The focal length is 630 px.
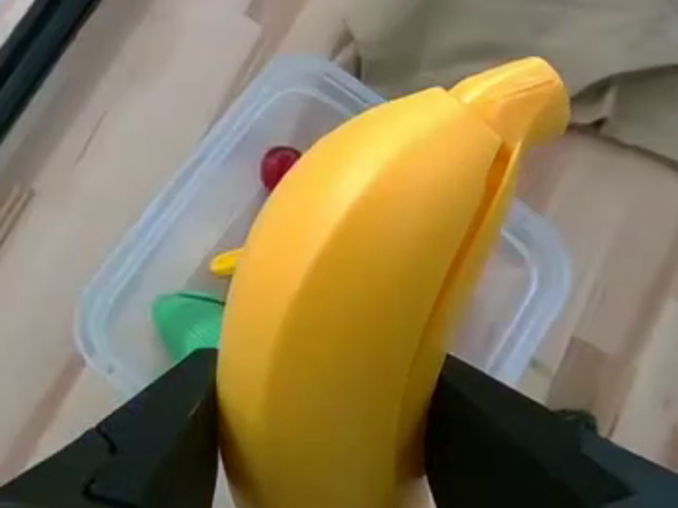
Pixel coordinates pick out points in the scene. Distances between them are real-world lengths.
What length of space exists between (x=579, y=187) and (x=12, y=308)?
1.048 feet

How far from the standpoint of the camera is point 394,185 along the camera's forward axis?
7.6 cm

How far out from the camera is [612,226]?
385mm

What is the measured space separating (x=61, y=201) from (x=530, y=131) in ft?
0.921

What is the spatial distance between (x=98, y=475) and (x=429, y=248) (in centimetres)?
4.5

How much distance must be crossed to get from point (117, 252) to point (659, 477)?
0.287m

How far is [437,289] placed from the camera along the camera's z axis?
0.268 feet

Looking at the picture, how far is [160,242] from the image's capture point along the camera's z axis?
32.0cm

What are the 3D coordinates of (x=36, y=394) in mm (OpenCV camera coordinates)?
(-148, 68, 292)

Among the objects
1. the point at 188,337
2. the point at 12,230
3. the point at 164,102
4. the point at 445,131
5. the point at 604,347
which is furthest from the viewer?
the point at 604,347

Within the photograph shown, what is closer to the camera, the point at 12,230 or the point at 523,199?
the point at 12,230

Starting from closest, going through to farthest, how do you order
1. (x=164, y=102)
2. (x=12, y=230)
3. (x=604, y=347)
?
(x=12, y=230), (x=164, y=102), (x=604, y=347)

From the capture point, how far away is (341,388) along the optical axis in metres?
0.081

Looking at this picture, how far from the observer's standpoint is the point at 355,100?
14.20 inches

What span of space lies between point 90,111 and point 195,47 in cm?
6.8

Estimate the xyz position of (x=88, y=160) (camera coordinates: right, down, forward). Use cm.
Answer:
(-13.1, -4.9, 31.8)

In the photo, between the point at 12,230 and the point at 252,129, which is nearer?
the point at 12,230

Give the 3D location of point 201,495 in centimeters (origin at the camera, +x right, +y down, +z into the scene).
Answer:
(-1.9, 3.3, 8.4)

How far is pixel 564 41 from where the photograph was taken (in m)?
0.392

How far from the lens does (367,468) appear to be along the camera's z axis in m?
0.087

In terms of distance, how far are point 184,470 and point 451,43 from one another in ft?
1.144

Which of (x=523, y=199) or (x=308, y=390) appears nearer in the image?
(x=308, y=390)

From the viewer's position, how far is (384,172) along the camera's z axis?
77 mm
